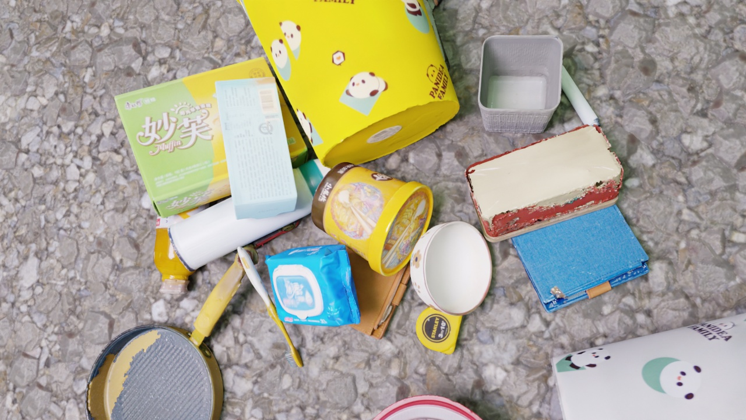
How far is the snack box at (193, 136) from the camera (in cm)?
72.1
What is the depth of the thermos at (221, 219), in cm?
70.5
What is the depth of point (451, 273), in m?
0.633
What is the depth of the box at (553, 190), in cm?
64.2
